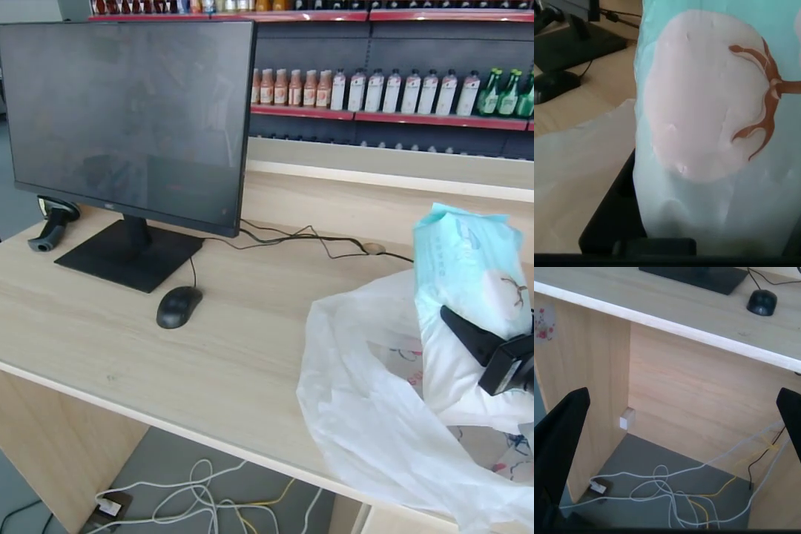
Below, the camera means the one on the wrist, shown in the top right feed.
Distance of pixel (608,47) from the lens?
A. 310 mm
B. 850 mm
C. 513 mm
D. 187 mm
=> C.
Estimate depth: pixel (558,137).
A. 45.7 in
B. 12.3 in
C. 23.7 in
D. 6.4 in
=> B.
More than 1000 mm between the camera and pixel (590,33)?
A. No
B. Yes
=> A.
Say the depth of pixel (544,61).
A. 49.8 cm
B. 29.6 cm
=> A.
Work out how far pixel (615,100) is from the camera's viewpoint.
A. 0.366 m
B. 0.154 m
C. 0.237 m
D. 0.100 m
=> A.
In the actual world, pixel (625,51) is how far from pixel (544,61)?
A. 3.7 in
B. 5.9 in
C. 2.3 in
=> B.
